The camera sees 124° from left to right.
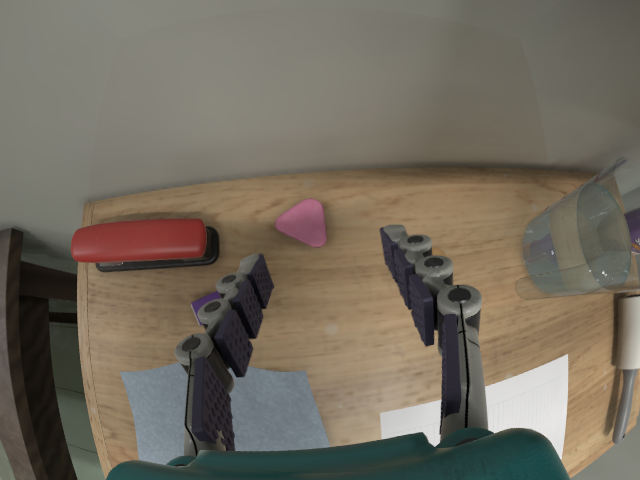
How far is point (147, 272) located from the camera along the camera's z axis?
0.263 m

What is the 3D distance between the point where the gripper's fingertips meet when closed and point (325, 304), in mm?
122

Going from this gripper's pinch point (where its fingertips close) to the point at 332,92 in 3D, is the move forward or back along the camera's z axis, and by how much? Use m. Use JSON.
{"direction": "forward", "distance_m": 0.033}

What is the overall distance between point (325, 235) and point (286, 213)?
0.042 meters

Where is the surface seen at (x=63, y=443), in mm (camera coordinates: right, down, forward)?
(-506, 402, 326)

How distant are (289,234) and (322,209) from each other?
39mm

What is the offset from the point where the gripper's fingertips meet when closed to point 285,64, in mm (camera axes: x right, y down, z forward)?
(-23, -119, 4)

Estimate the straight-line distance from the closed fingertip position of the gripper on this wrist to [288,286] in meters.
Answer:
0.124

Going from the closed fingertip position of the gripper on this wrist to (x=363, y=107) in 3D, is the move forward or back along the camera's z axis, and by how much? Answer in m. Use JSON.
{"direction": "forward", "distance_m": 0.052}

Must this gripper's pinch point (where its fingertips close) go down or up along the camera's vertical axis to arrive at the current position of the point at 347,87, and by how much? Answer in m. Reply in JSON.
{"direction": "up", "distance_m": 0.117}

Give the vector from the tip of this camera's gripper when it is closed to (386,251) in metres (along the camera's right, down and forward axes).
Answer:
(0.032, -0.010, 0.004)

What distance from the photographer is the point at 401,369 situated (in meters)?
0.251

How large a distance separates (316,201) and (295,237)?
0.132 ft

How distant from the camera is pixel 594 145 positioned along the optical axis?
0.243 metres

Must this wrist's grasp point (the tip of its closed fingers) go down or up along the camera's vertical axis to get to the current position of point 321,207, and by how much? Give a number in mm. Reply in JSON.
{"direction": "up", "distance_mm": 47}

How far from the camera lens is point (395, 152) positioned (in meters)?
0.271

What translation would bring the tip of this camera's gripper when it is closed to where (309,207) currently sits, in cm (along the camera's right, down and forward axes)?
(-1.2, -4.7, 12.9)

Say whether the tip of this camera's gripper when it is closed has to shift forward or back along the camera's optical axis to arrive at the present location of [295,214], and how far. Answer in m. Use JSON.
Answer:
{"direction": "forward", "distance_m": 0.127}

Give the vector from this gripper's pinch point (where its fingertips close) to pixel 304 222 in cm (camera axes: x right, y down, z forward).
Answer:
(-1.7, -3.3, 12.6)

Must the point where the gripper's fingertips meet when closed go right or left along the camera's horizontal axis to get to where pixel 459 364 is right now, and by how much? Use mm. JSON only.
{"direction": "right", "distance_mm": 32}
